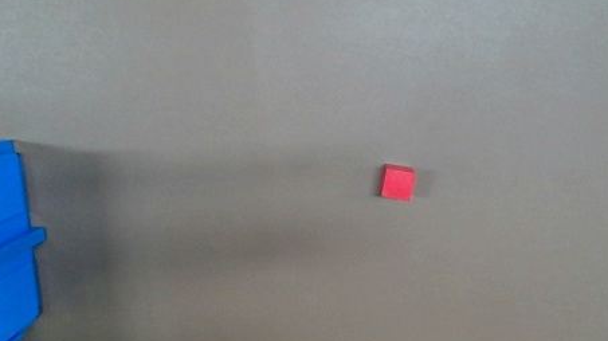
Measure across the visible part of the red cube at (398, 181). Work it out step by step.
Physical span ≈ 4.0 cm
Edges: (396, 199), (400, 166)
Span in the image = sqrt((400 - 396)^2 + (199 - 166)^2) = 33 px
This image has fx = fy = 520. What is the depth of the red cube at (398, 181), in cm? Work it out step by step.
Distance = focal length * physical span / span in the image = 520 * 4.0 / 33 = 63.0 cm
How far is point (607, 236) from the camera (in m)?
0.67
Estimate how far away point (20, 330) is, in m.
0.65
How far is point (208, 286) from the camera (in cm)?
69.0
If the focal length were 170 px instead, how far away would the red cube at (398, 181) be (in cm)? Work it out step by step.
Distance = focal length * physical span / span in the image = 170 * 4.0 / 33 = 20.6 cm
